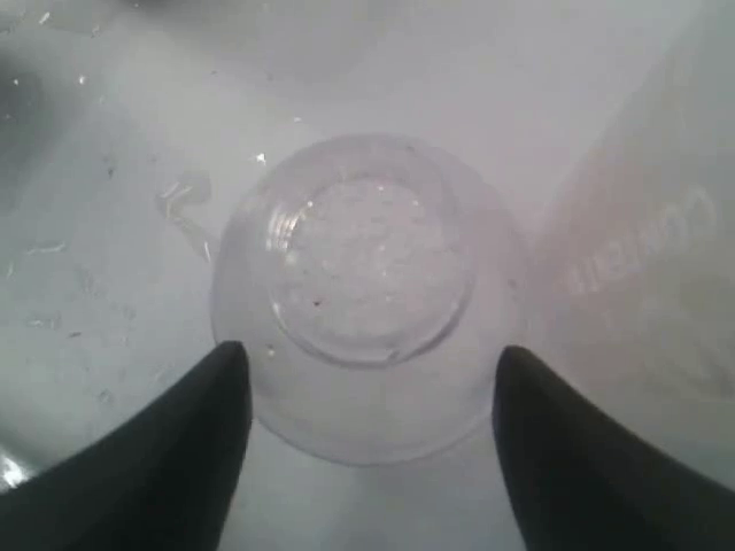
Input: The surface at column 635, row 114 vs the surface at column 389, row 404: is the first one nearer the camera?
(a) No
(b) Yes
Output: a
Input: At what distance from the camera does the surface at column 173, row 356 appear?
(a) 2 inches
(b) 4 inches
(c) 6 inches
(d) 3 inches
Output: c
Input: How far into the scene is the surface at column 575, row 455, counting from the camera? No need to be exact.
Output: 3 inches.
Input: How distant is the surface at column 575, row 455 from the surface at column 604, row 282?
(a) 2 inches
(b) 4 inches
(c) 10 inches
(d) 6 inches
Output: b
